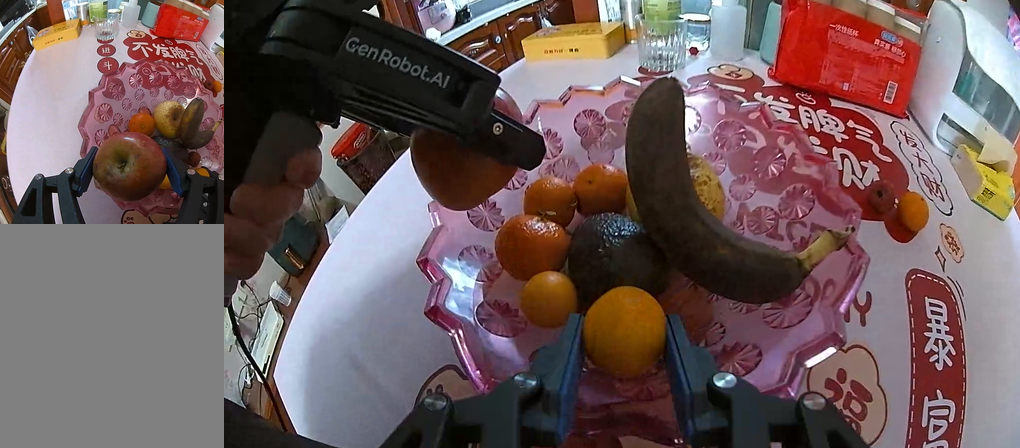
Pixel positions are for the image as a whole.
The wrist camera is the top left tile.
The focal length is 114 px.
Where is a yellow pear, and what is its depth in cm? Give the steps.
Pixel: (168, 118)
Edge pixels: (163, 136), (171, 100)
Span in the image = √((171 - 163)² + (136 - 100)²) = 37 px
Actual span ≈ 6.2 cm
Depth = focal length · actual span / span in the image = 114 · 6.2 / 37 = 19.1 cm
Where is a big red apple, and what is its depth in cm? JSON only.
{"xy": [129, 166], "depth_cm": 7.6}
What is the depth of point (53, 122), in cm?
20.4
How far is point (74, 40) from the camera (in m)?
0.288
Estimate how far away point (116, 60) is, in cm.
27.5
